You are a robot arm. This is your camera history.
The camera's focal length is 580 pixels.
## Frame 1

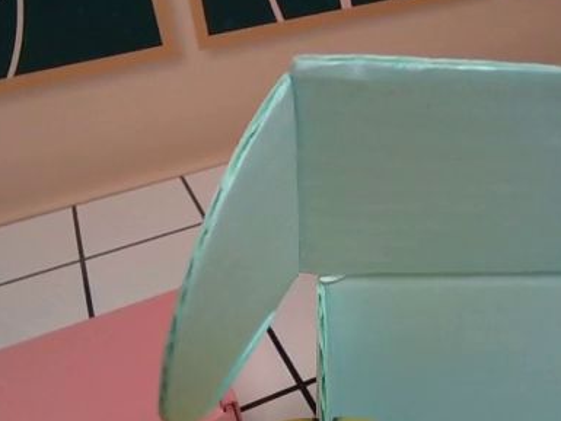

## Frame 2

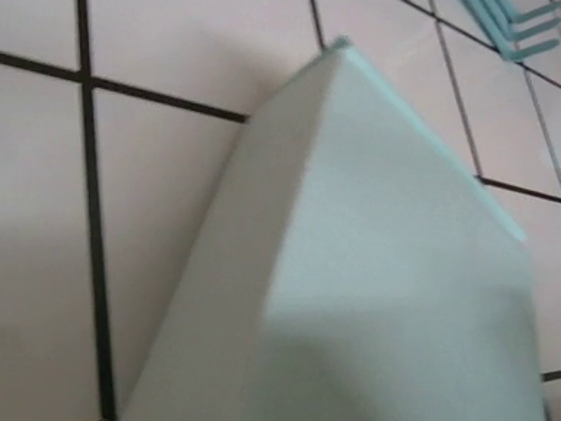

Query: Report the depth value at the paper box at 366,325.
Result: approximately 128 mm
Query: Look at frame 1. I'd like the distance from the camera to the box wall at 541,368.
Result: approximately 111 mm
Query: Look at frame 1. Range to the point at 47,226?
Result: approximately 504 mm
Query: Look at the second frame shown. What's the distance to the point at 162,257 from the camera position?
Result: approximately 158 mm
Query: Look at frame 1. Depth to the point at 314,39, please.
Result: approximately 587 mm
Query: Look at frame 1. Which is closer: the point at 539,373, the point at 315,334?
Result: the point at 539,373
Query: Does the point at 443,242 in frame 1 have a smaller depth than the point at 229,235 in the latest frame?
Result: yes
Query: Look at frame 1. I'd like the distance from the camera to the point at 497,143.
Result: approximately 80 mm
